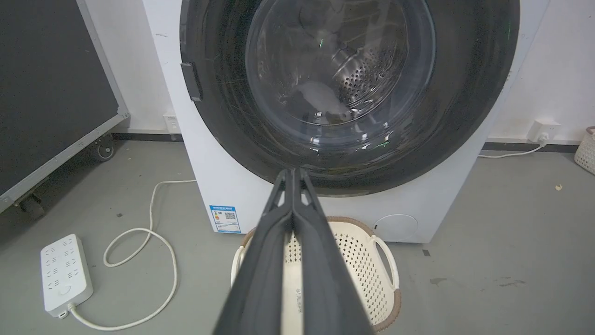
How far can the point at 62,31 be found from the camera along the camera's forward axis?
2.449ft

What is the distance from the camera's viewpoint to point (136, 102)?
41.69 inches

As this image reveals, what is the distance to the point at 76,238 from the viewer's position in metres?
0.655

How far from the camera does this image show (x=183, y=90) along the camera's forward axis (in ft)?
1.352

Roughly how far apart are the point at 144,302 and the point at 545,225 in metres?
1.191

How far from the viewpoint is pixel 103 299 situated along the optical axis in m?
0.541

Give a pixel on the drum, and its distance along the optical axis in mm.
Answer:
(360, 77), 419 mm

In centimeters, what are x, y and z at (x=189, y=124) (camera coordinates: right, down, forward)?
(-21.6, -7.5, 45.5)

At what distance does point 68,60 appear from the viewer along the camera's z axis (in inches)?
30.81

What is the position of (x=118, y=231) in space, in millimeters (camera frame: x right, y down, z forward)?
(-570, 223, 708)

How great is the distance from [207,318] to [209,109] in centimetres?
46.3

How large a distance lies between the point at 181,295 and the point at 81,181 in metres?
0.772

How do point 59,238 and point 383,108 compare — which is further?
point 59,238

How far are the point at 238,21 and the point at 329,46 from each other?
15.5cm

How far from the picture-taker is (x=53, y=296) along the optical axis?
514 mm

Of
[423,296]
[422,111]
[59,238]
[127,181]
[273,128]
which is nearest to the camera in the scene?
[422,111]

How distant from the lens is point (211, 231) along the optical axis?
703mm

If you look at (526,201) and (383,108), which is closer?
(383,108)
